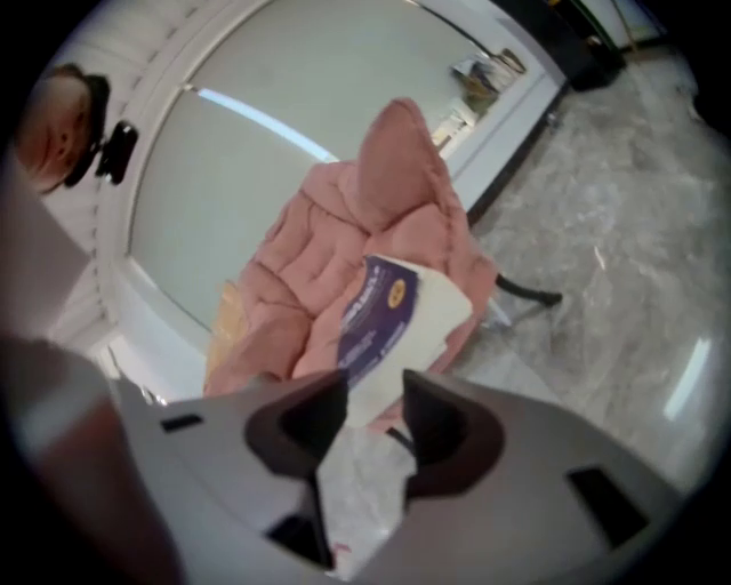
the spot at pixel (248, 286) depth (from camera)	0.582 m.
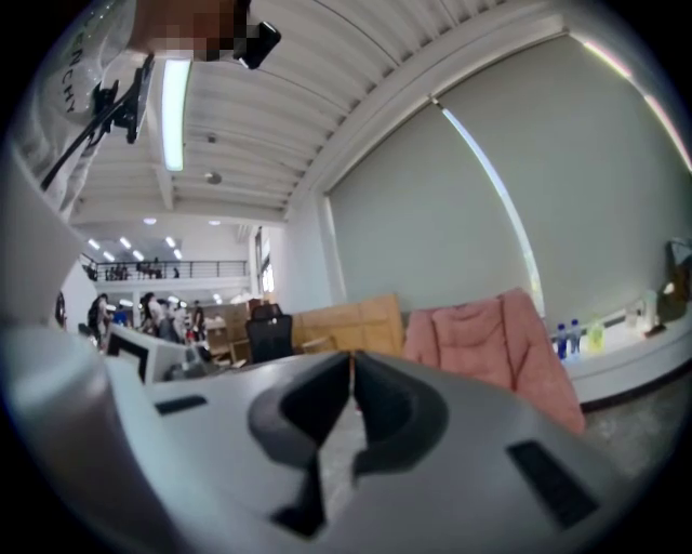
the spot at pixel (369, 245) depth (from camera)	1.578 m.
